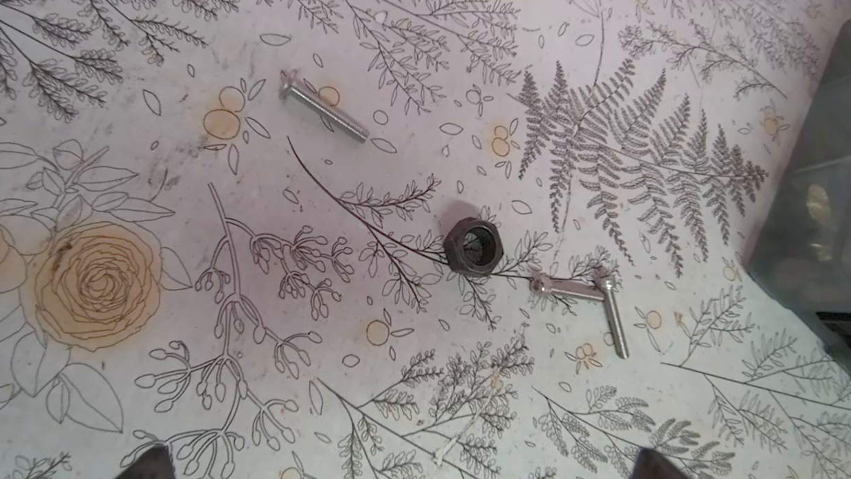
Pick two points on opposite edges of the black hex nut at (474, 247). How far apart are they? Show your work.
Real size ≈ 2.4 cm
Edges: (443, 247), (503, 247)
Size in the image = 503 - 443 = 60 px
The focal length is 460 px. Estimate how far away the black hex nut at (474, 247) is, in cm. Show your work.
Distance from the camera = focal length × real size / size in the image = 460 × 2.4 / 60 = 18.4 cm
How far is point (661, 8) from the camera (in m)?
0.26
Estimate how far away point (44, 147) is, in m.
0.16
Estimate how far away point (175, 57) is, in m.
0.17
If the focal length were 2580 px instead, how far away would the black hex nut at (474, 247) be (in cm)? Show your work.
Distance from the camera = focal length × real size / size in the image = 2580 × 2.4 / 60 = 103.2 cm
